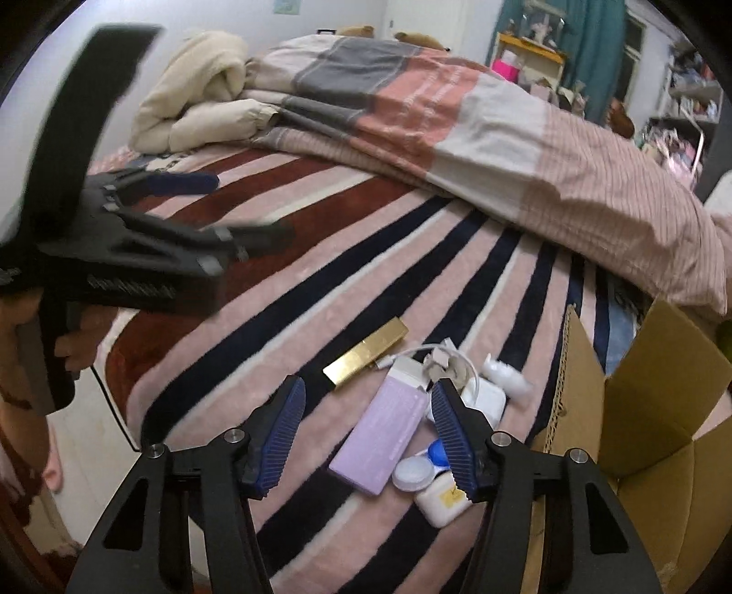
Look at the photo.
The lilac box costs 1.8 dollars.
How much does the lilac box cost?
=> 1.8 dollars
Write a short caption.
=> A gripper over small objects on a striped bedspread.
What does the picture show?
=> Black gripper jaws reach toward small items on a striped bed, with an open cardboard box on the right and another hand-held device on the left.
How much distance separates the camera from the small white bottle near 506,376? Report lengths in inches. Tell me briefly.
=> Estimated at 9.2 inches.
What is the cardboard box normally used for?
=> It is used for storing or shipping things.
